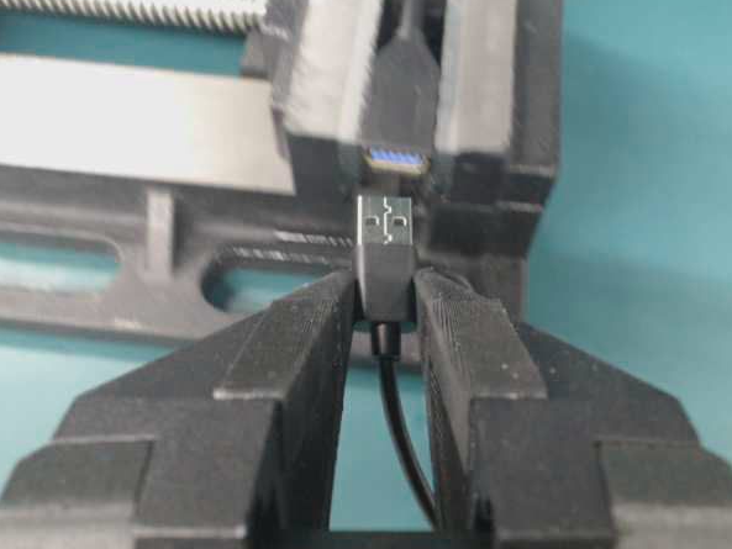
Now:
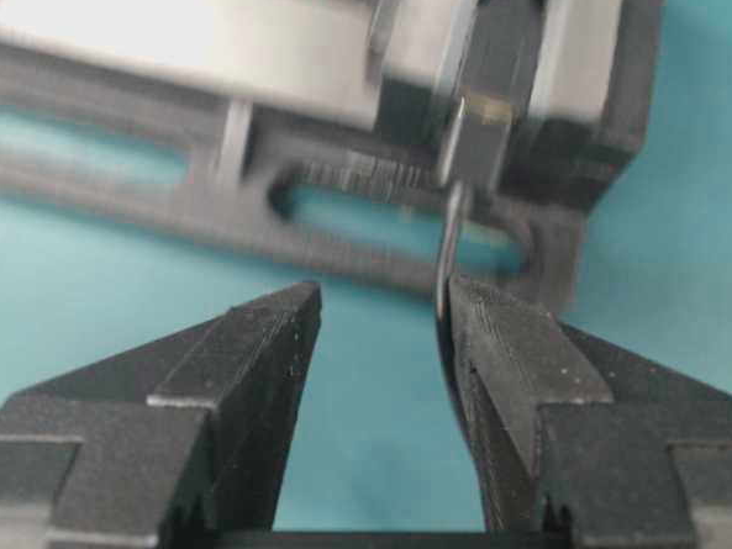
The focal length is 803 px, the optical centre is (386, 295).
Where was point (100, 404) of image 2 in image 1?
on the gripper
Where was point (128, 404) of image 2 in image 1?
on the gripper
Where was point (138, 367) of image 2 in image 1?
on the gripper
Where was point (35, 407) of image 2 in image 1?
on the gripper
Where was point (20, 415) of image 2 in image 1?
on the gripper
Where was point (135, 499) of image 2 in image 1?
on the gripper
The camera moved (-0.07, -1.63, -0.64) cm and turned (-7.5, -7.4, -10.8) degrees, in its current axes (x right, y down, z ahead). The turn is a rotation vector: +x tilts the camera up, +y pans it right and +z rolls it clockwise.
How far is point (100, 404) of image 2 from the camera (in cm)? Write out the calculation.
In image 1: it moves with the camera, so can't triangulate
Estimated depth ≈ 8.4 cm
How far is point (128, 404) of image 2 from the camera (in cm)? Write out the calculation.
In image 1: it moves with the camera, so can't triangulate
Estimated depth ≈ 8.5 cm
